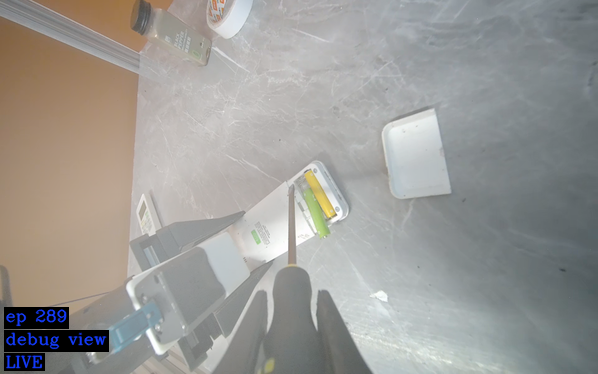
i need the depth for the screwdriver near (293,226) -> Approximately 141 millimeters
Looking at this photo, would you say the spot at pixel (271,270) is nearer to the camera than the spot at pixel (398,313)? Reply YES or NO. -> NO
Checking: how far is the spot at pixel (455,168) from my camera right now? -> Approximately 143 millimeters
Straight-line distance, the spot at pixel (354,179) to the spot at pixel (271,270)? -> Approximately 135 millimeters
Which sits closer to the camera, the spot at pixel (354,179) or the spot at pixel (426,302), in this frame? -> The spot at pixel (426,302)
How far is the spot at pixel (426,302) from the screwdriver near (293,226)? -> Approximately 106 millimeters
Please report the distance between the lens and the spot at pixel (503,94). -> Approximately 131 millimeters
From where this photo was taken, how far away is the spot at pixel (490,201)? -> Approximately 130 millimeters
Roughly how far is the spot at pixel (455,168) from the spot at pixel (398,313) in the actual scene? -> Approximately 107 millimeters
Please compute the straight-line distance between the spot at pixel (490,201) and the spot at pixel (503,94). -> Approximately 63 millimeters
